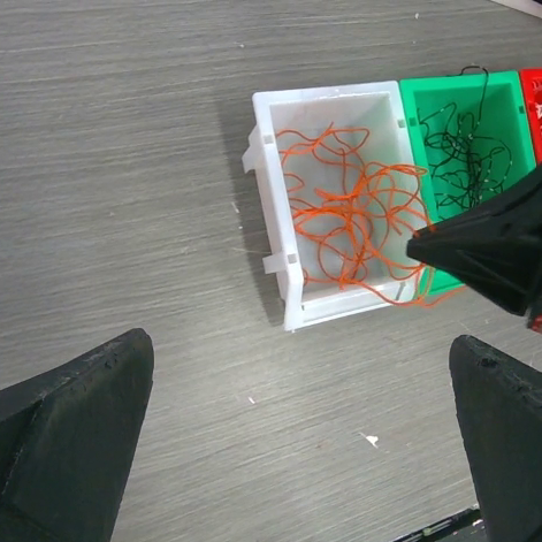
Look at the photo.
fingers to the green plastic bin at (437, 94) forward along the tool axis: 303 mm.
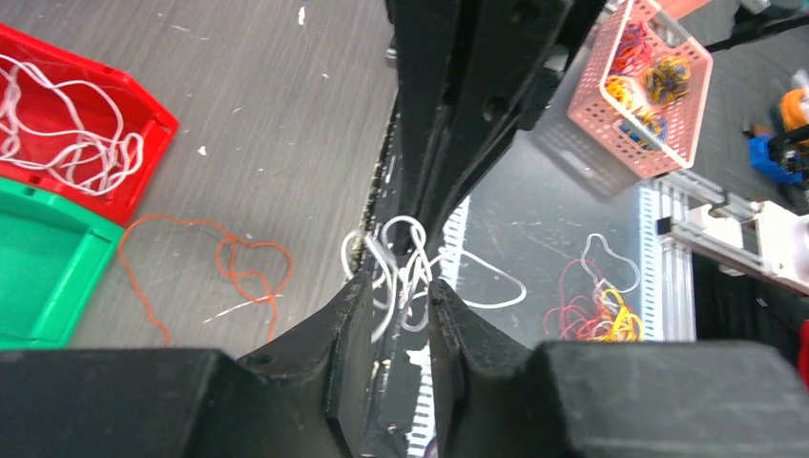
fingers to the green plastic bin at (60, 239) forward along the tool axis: 152 mm.
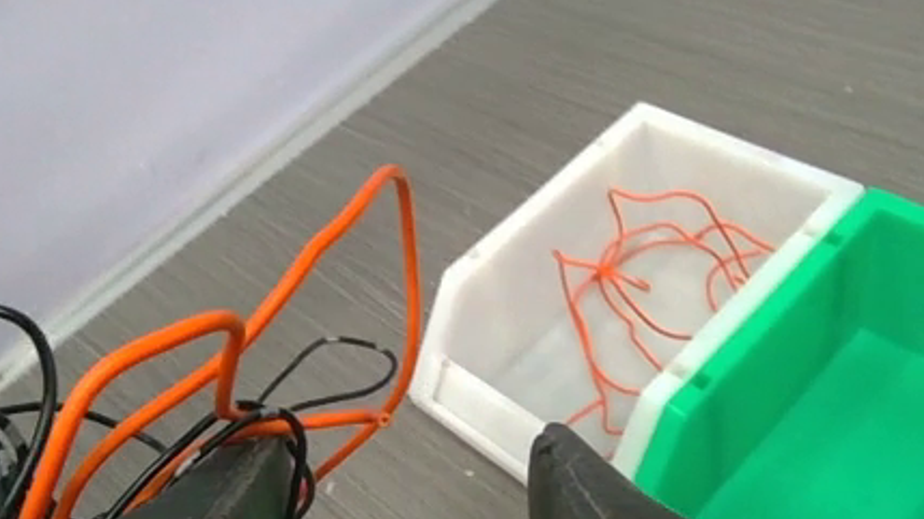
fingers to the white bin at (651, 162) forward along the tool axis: 280 mm.
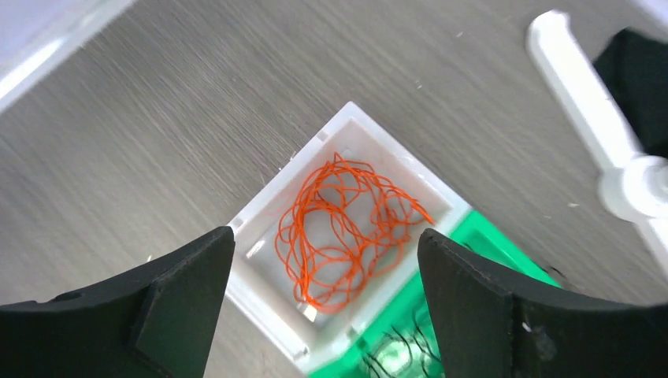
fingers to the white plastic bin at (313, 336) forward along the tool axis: 8 mm.
